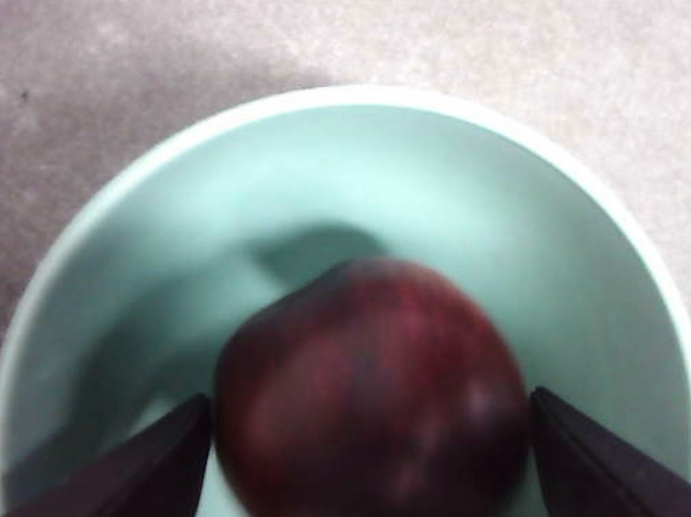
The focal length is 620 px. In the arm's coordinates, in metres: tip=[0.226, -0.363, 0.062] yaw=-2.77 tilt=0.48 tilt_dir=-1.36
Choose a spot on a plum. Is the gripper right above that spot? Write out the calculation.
Plum: pixel (371, 410)
Where the gripper would land: (378, 409)
Offset right in the picture: about -0.003 m
Offset up in the picture: about 0.003 m
Picture right, in the arm's axes = (cos(yaw), sin(yaw)) = (cos(-2.77), sin(-2.77)) = (-0.932, -0.363)
Picture up, in the arm's axes = (-sin(yaw), cos(yaw)) = (0.363, -0.932)
Move = offset right * picture right + offset up * picture up = -0.003 * (-0.932, -0.363) + 0.003 * (0.363, -0.932) = (0.004, -0.002) m
Target = tip + move = (0.226, -0.363) + (0.004, -0.002) = (0.230, -0.365) m
Length of the move = sqrt(0.004^2 + (-0.002)^2) = 0.004 m
Lined up (within 0.02 m)? 0.004 < 0.02, so yes
